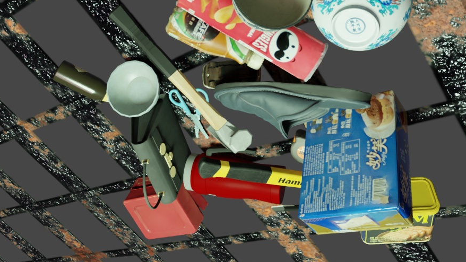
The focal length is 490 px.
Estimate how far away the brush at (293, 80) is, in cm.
85.3
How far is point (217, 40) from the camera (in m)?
0.77
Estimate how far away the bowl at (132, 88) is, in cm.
92.4
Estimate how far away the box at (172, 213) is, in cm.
113.2
